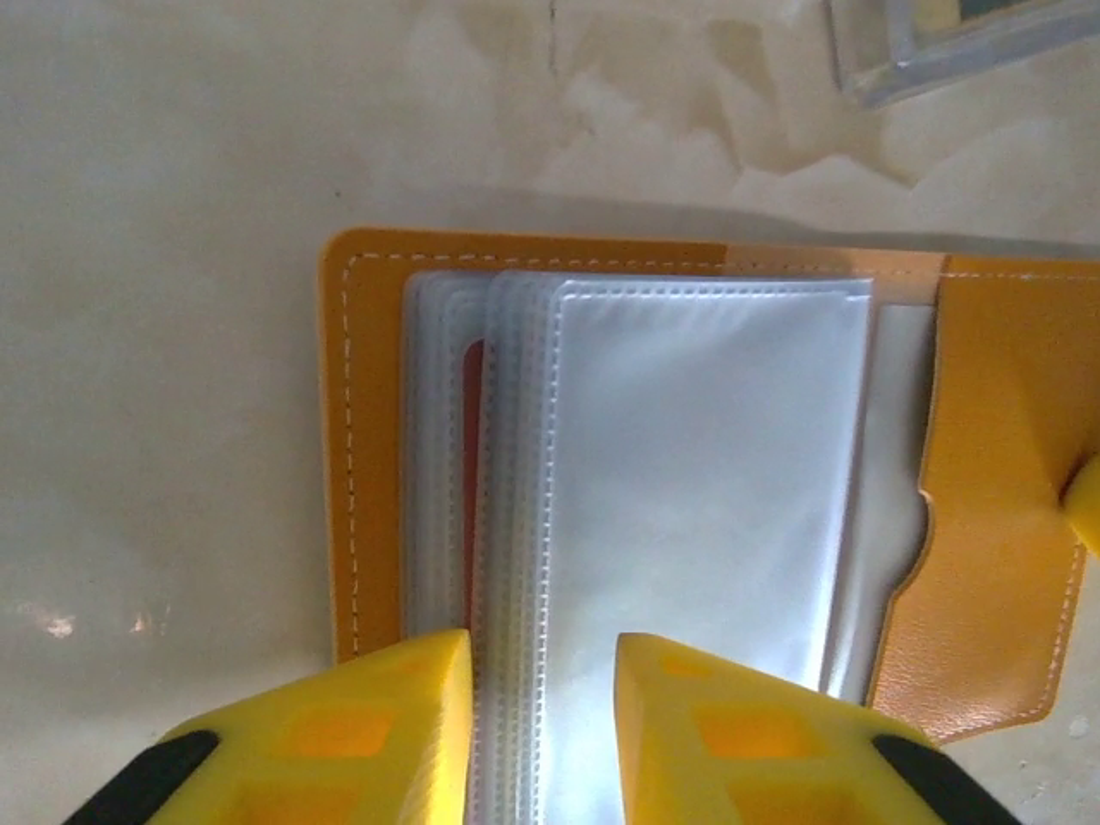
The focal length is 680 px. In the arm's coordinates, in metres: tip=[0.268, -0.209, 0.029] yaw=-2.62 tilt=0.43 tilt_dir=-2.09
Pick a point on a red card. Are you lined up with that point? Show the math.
Red card: at (468, 499)
Going straight down, the gripper lands at: (541, 660)
Error right in the picture ≈ -0.009 m
Error up in the picture ≈ 0.023 m
Picture right, in the arm's axes = (cos(yaw), sin(yaw)) = (cos(-2.62), sin(-2.62)) = (-0.867, -0.498)
Picture up, in the arm's axes = (-sin(yaw), cos(yaw)) = (0.498, -0.867)
Move = error right * picture right + error up * picture up = -0.009 * (-0.867, -0.498) + 0.023 * (0.498, -0.867) = (0.019, -0.015) m
Goal = tip + move = (0.268, -0.209) + (0.019, -0.015) = (0.287, -0.224) m
Distance to move = sqrt(0.019^2 + (-0.015)^2) = 0.024 m
Lined up (within 0.02 m)? 0.024 >= 0.02, so no
